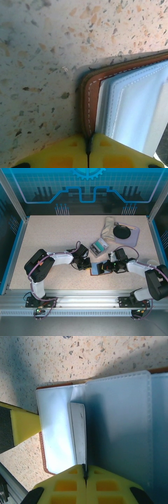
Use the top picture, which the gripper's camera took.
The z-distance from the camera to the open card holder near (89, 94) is 7.4 centimetres.
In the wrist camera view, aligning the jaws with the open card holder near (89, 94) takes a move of 0.0 centimetres to the right and 3.3 centimetres up.
